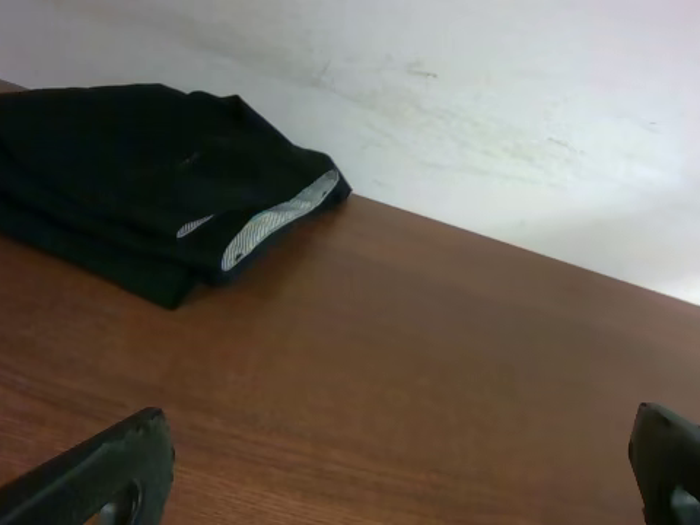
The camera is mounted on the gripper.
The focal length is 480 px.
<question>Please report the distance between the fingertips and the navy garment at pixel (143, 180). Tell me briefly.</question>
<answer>15.2 inches.</answer>
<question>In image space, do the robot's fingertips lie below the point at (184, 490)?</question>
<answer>No.</answer>
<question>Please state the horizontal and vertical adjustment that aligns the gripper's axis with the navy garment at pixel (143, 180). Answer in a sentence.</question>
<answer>Move 8.7 inches to the left and 1.5 inches down.</answer>
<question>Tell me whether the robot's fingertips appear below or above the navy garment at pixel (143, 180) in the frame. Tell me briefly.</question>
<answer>In the frame, the robot's fingertips are below the navy garment at pixel (143, 180).</answer>
